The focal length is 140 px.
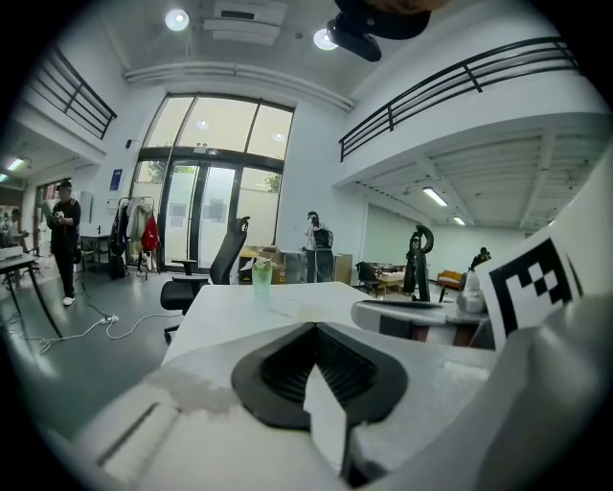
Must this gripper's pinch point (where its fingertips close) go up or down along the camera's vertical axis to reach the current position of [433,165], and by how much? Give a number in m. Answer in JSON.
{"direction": "up", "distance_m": 1.443}

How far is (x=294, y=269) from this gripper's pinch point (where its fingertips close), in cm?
284.9

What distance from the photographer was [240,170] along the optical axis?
2.759 meters

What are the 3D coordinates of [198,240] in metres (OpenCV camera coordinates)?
(-2.322, -0.152, 2.613)

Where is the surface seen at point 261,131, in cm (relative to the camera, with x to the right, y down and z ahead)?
(-112.8, -271.5, 277.0)

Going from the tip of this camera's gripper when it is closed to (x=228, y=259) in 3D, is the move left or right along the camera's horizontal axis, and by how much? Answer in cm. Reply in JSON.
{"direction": "left", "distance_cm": 69.9}

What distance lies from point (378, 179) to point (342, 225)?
1410 mm

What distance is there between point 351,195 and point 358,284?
2375 mm

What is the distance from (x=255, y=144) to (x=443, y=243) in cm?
724.6

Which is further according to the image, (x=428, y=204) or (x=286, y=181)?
(x=428, y=204)

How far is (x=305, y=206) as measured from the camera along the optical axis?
10.182ft

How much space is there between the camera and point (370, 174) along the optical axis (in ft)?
8.249

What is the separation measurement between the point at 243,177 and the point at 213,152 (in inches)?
34.79

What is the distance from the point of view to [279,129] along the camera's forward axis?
2.914 metres

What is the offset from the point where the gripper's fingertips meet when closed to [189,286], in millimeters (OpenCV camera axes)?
(-1009, 271, 873)

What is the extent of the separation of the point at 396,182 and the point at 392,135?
4.684ft

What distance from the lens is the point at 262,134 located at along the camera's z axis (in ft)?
9.178

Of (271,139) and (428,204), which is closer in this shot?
(271,139)

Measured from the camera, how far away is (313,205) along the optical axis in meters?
3.168

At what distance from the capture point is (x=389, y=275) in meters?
3.833

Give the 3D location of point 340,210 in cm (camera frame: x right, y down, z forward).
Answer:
(76.7, -90.4, 342.7)

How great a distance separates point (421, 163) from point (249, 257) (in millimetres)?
3480

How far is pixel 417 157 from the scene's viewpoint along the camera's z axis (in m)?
1.663

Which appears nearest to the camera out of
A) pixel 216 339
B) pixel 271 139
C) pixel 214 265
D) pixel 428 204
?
pixel 216 339

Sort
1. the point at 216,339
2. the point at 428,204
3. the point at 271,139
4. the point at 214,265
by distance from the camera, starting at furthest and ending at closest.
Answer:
1. the point at 428,204
2. the point at 271,139
3. the point at 214,265
4. the point at 216,339

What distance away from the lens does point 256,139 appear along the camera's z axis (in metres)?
2.758

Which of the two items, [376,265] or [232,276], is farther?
[376,265]
